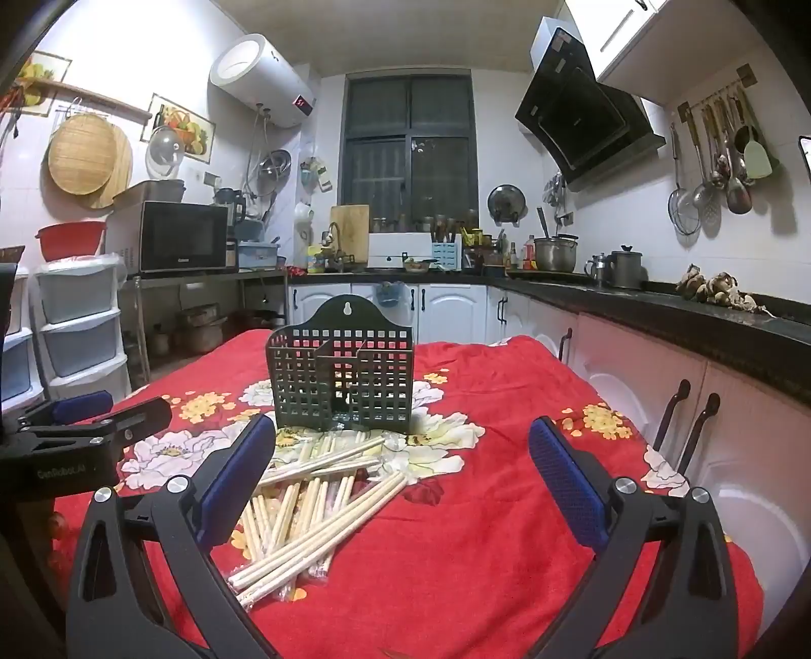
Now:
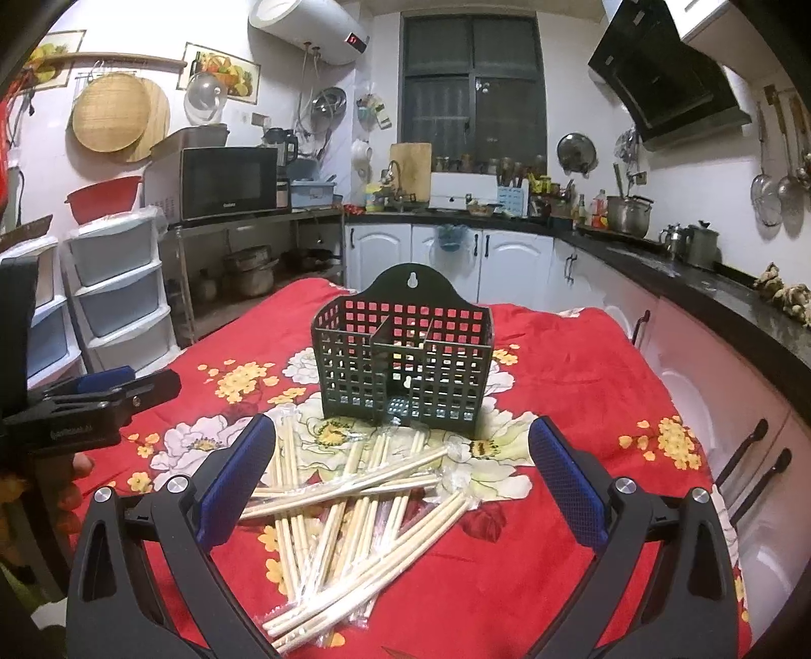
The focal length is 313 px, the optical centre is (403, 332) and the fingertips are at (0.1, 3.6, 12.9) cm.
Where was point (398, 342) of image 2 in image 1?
[338, 355]
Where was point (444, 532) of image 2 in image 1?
[388, 500]
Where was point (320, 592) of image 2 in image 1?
[278, 550]
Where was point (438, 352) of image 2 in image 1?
[371, 360]
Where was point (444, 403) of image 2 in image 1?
[380, 409]
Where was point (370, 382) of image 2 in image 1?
[315, 392]
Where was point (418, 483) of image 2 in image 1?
[362, 464]
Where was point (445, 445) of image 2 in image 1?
[383, 437]
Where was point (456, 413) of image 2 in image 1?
[391, 416]
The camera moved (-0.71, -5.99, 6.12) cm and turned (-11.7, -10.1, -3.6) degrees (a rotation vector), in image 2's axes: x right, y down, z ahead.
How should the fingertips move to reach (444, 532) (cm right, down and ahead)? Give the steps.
Same point in image 1: (388, 500)
Lens distortion: too large to triangulate
Depth ≈ 20.2 cm
Right of the camera ≈ 3.2 cm
Down from the camera ≈ 15.3 cm
Offset = (right, down, depth) − fingertips = (3.2, 15.3, 20.2) − (0.1, 3.6, 12.9) = (3.1, 11.7, 7.3) cm
Between the fingers? no
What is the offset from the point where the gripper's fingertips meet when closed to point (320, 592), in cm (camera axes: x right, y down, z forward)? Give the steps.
Same point in image 1: (278, 550)
Lens distortion: too large to triangulate
Depth ≈ 14.5 cm
Right of the camera ≈ -5.4 cm
Down from the camera ≈ 17.0 cm
Offset = (right, down, depth) − fingertips = (-5.4, 17.0, 14.5) − (0.1, 3.6, 12.9) = (-5.5, 13.4, 1.6) cm
Between the fingers? no
